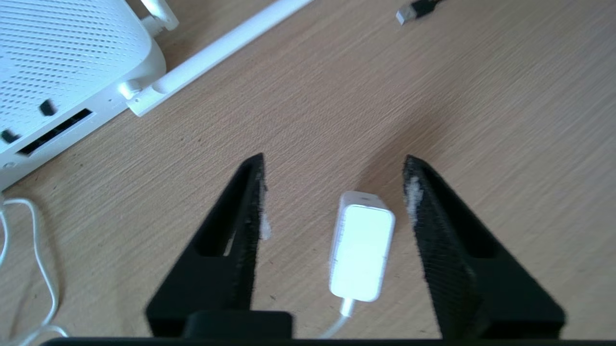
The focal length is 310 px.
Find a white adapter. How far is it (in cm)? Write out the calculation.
Pixel: (366, 220)
Opposite edges: (330, 263), (383, 273)
Apparent span = √((383 - 330)² + (273 - 263)²) = 54 px
Physical span ≈ 3.0 cm
Depth = focal length × physical span / apparent span = 310 × 3.0 / 54 = 17.2 cm
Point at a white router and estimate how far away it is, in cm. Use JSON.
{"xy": [82, 59], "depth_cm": 23.4}
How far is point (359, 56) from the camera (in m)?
0.273
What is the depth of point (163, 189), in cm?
23.5
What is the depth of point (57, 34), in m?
0.238
